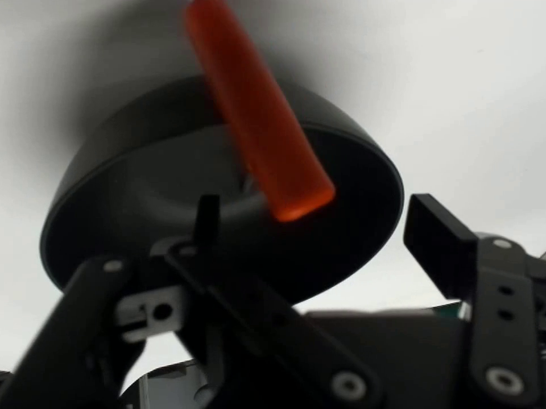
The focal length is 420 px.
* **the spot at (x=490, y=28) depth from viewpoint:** 21.2 centimeters
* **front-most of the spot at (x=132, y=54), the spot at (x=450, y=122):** the spot at (x=132, y=54)
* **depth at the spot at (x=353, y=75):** 21.9 centimeters
